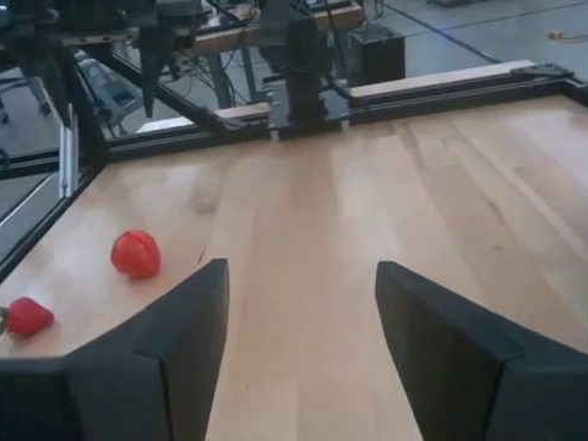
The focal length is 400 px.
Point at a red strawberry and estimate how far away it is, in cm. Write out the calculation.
Location: (26, 317)
Opposite edges: (15, 300), (25, 337)
Size in pixels = √((25 − 15)² + (337 − 300)²) = 38 px
Physical size ≈ 3.4 cm
Distance from the camera = focal length × physical size ÷ size in pixels = 400 × 3.4 ÷ 38 = 35.8 cm
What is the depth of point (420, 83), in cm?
70.5
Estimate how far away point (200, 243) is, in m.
0.431
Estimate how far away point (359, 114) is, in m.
0.616
